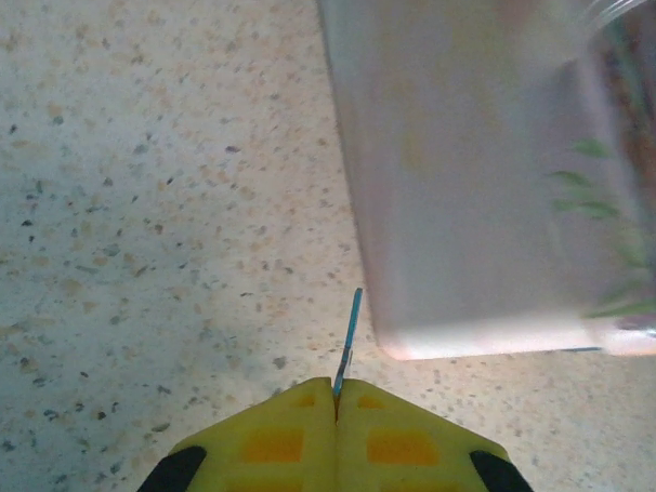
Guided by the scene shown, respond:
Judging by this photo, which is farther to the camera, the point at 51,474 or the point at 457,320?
the point at 457,320

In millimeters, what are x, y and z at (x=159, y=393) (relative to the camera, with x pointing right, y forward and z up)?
(-42, 106, -37)

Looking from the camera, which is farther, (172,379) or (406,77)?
(406,77)

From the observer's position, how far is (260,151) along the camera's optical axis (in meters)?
0.14

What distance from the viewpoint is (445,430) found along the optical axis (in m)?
0.07

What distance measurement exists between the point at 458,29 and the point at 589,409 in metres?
0.22

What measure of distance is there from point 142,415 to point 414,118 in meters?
0.12

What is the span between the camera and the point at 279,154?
149mm

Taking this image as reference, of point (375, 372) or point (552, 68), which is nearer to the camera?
point (552, 68)

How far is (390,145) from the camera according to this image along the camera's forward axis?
0.484 ft

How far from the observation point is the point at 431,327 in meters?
0.13

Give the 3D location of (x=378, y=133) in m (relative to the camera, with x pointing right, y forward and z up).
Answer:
(0.018, 0.153, 0.041)

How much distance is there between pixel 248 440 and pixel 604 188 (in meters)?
0.09

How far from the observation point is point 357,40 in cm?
16.2

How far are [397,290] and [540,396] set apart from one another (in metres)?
0.12

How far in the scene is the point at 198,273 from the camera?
0.393 feet

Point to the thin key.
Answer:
(350, 338)

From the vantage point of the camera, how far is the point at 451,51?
0.13 m
